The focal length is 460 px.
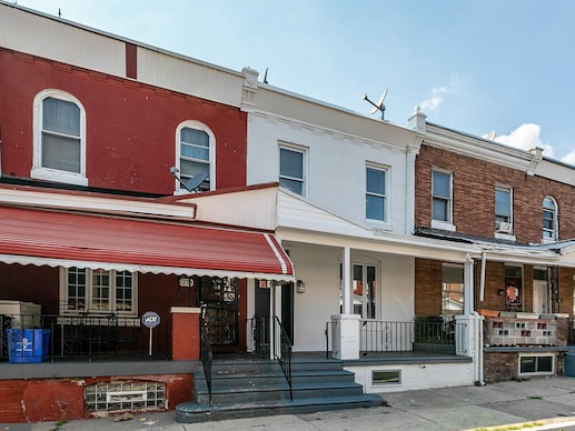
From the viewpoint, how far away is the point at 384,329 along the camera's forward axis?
40.6 ft

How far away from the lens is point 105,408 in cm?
773

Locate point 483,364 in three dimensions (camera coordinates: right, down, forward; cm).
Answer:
(483, 369, 1116)

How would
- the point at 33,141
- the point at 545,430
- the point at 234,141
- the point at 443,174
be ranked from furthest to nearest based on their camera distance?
the point at 443,174
the point at 234,141
the point at 33,141
the point at 545,430

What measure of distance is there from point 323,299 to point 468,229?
5.59 meters

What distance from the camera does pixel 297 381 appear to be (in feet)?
28.2

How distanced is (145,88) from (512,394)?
34.7ft

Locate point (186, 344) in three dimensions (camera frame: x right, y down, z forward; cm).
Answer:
(-177, 227, 820)

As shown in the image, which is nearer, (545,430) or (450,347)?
(545,430)

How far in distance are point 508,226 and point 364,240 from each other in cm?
725

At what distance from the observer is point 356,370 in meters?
9.68

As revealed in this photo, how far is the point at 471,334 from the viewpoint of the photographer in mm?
11165

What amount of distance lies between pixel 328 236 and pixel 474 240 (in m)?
5.73

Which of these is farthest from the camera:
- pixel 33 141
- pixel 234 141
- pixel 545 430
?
pixel 234 141

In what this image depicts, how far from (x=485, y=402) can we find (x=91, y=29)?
1109cm

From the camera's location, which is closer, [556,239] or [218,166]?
[218,166]

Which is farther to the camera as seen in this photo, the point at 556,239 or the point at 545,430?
the point at 556,239

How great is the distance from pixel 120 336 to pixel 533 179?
14.0 meters

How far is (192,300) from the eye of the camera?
10202 mm

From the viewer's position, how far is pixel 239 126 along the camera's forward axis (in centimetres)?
1129

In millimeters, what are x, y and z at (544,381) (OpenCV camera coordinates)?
(6570, 4253, 11497)

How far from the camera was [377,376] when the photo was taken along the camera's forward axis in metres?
9.94

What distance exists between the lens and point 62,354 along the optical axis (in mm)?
8234
